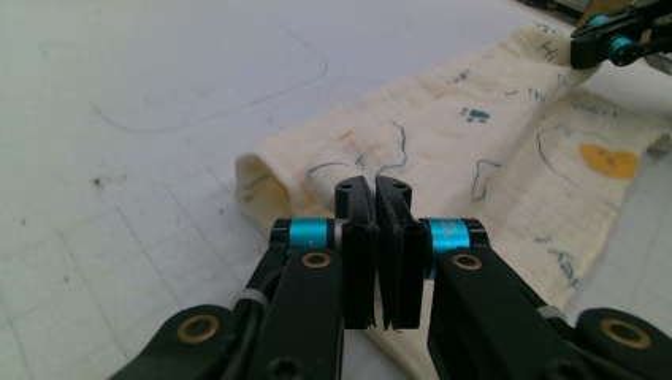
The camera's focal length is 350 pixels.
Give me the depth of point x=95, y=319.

~0.108 meters

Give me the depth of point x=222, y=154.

~0.167 meters

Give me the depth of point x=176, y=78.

~0.201 meters

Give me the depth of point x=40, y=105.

~0.166 meters

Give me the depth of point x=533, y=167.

~0.207 meters

